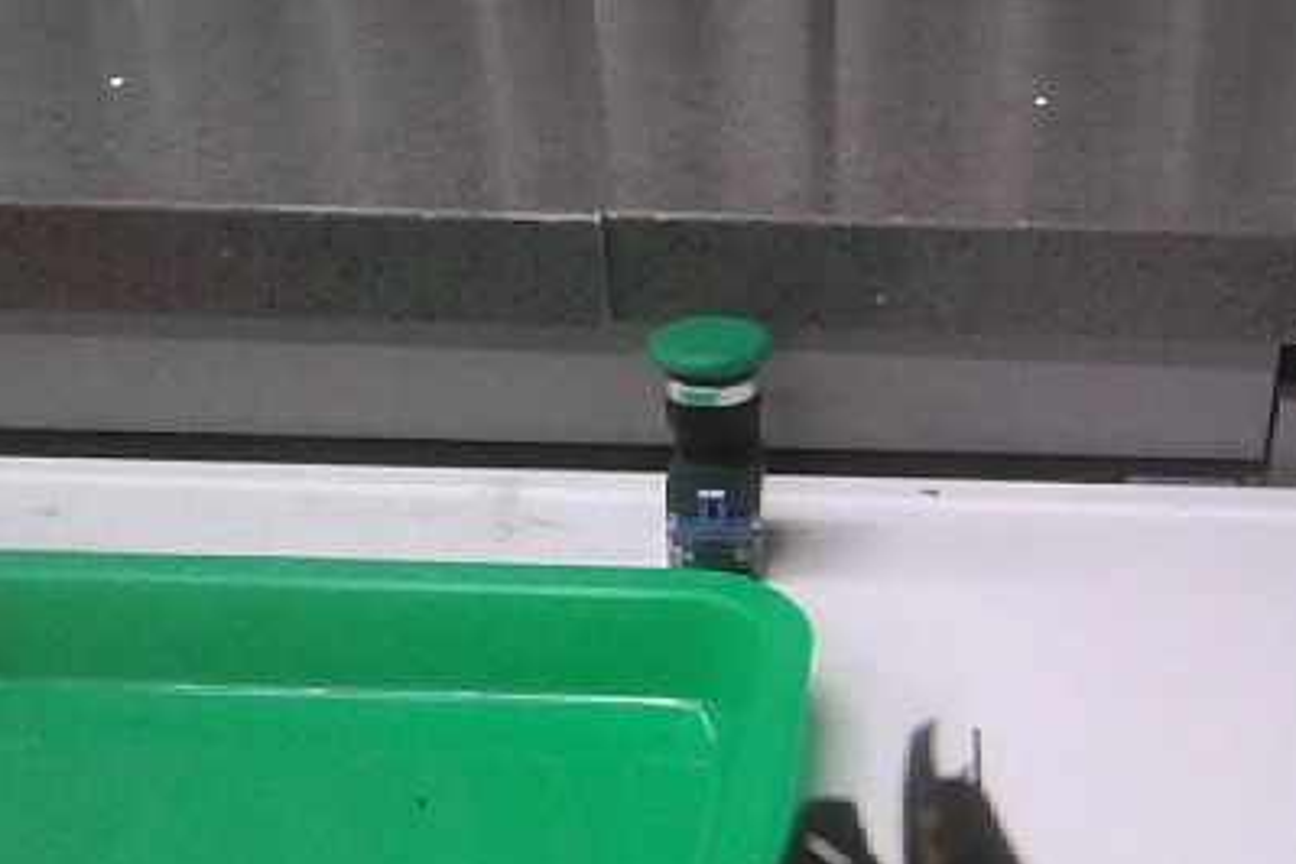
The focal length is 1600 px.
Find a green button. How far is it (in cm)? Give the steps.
Location: (716, 352)
Endpoints: (648, 349), (771, 349)
Size in pixels = 771 − 648 = 123 px
Actual size ≈ 3.7 cm
Depth = focal length × actual size / size in pixels = 1600 × 3.7 / 123 = 48.1 cm
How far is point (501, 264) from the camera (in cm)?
52.5
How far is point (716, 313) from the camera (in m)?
0.534
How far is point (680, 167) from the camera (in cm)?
56.8
